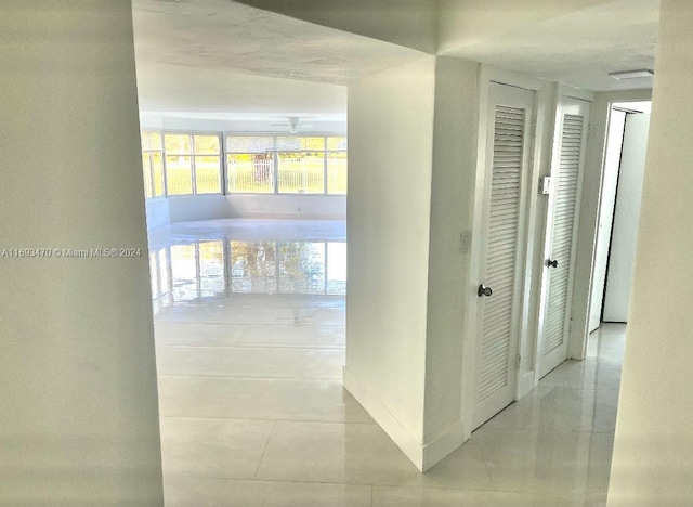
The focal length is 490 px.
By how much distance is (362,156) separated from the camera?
293cm

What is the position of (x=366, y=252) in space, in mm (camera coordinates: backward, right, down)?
(-2979, 122, -3)

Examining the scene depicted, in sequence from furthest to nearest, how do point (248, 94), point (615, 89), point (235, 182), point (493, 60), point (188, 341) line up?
1. point (235, 182)
2. point (248, 94)
3. point (188, 341)
4. point (615, 89)
5. point (493, 60)

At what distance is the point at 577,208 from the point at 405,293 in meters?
1.85

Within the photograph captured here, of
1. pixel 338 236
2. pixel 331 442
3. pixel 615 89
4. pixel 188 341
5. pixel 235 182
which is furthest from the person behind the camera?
pixel 235 182

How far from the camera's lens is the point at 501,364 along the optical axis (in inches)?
120

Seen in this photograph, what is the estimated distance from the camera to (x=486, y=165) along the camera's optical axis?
2.56 m

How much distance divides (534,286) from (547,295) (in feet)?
0.81

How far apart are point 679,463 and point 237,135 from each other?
11669 millimetres

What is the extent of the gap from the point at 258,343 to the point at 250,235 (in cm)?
569

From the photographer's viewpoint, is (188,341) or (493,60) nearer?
(493,60)

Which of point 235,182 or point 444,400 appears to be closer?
point 444,400

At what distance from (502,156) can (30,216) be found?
7.61ft

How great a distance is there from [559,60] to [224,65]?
5.24 feet

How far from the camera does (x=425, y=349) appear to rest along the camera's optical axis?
2.44 metres

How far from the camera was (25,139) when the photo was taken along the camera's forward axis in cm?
106

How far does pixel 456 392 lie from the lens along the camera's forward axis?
265 cm

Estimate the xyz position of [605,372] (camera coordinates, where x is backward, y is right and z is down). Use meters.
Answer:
(-3.65, 1.93, 0.88)

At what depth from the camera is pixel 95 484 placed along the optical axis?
130 cm

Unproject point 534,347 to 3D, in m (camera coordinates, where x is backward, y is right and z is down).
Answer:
(-3.33, 1.28, 0.64)

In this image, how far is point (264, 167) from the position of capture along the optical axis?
12.1m

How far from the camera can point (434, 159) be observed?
2268 millimetres
